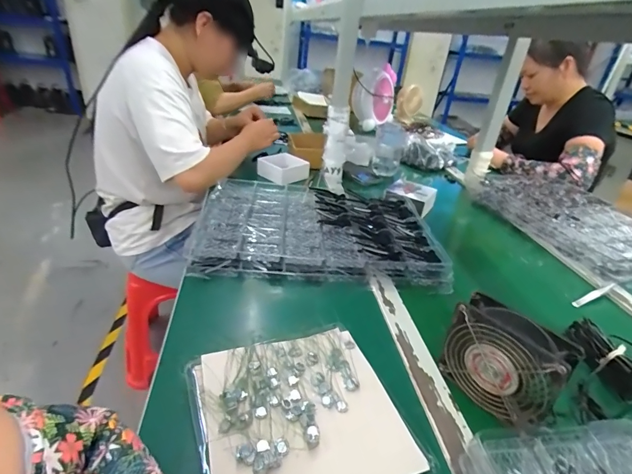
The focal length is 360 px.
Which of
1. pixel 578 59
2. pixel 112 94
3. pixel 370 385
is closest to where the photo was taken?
pixel 370 385

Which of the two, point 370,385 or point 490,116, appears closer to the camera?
point 370,385

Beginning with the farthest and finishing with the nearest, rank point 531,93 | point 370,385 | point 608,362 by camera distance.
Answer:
1. point 531,93
2. point 608,362
3. point 370,385

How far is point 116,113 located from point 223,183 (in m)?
0.290

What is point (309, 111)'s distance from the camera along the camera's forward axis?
73.18 inches

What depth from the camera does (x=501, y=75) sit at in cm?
100.5

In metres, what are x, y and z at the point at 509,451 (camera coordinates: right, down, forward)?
(0.178, 0.197, 0.329)

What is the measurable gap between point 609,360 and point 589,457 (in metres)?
0.213

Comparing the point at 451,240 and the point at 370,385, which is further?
the point at 451,240

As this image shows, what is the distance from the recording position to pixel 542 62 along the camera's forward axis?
1251 millimetres

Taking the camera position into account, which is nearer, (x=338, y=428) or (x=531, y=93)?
(x=338, y=428)

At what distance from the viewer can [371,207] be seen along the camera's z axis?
2.634 ft

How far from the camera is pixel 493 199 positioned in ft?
3.258

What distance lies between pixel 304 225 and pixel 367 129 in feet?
3.963

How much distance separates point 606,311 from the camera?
0.670 metres

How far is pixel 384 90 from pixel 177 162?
4.052 feet

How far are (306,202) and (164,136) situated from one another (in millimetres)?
373

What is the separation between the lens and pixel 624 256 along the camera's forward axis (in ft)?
2.306

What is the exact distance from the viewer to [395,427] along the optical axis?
361 millimetres

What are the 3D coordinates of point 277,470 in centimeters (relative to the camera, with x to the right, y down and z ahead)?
(-3.4, 20.7, 31.8)

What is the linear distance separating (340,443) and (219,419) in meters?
0.122

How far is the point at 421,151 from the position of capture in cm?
126.0

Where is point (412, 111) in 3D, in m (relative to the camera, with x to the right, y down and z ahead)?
(0.497, -0.652, 1.853)
